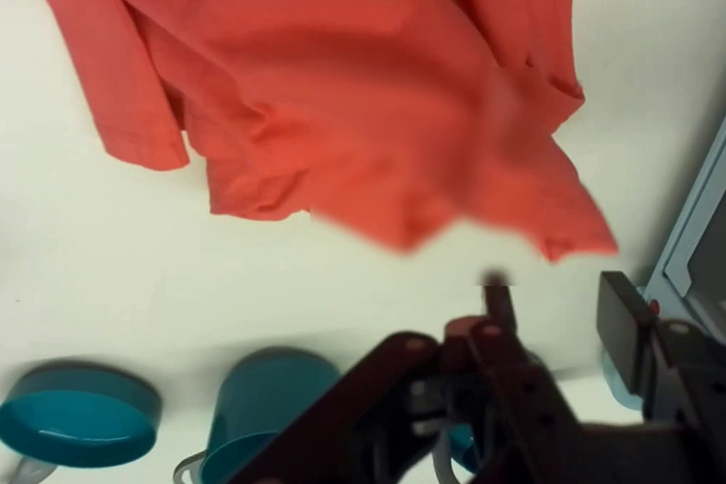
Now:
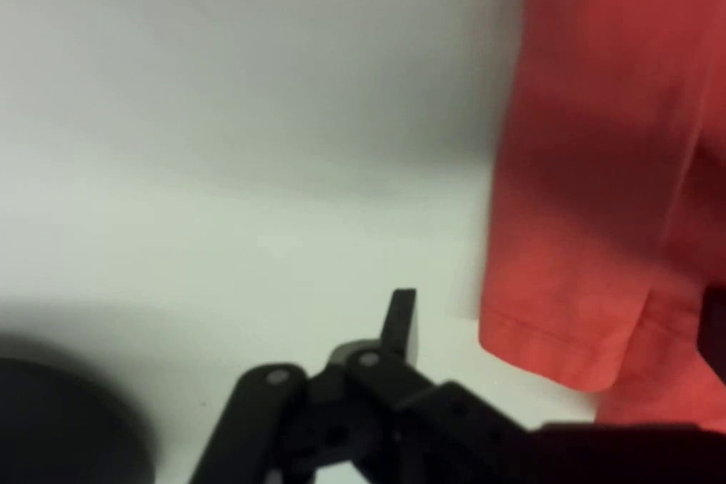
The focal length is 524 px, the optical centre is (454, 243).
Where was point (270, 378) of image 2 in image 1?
on the gripper
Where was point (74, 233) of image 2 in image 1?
out of view
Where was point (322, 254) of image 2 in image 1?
out of view
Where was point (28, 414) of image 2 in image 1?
out of view
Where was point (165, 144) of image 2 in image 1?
out of view
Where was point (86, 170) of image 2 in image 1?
out of view
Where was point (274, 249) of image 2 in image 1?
out of view
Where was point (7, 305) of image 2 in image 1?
out of view
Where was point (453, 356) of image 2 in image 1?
[110, 167]
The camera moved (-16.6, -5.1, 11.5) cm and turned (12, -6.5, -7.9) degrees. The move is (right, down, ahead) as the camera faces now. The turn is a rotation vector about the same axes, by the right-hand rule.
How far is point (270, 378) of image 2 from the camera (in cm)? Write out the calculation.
In image 1: it moves with the camera, so can't triangulate
Depth by eye ≈ 10.6 cm
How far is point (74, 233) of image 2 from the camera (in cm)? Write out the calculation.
In image 1: out of view, so can't triangulate
Depth by eye ≈ 19.7 cm
